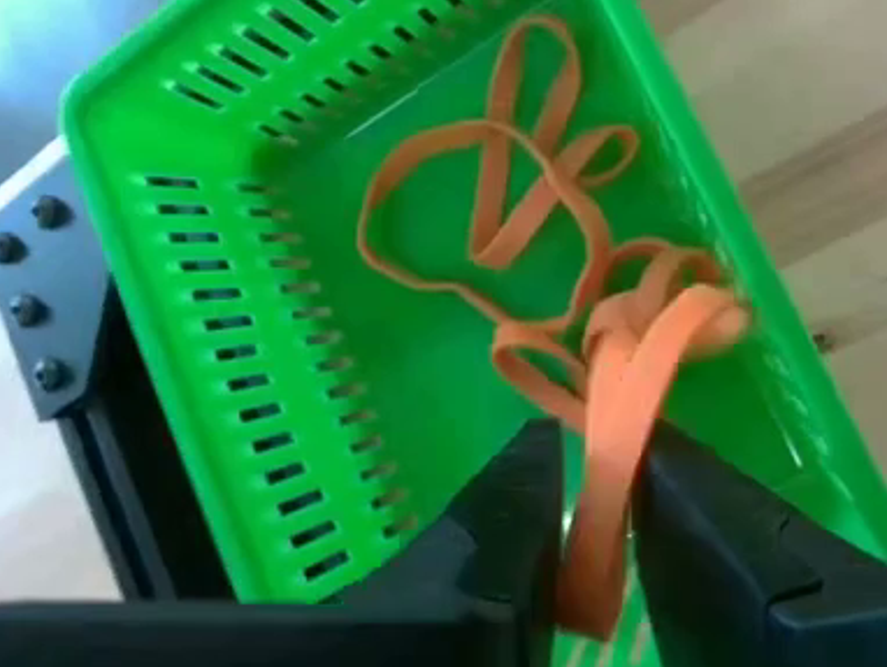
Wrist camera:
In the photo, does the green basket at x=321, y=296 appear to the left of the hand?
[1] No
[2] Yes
2
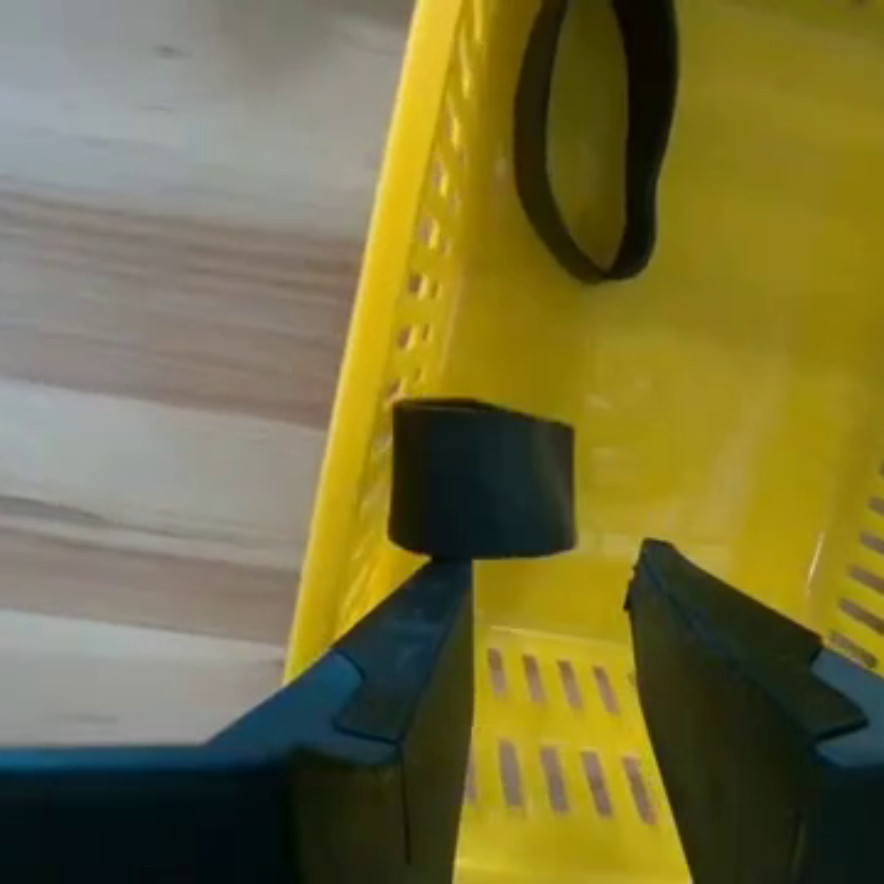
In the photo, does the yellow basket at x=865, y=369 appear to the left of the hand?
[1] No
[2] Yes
1
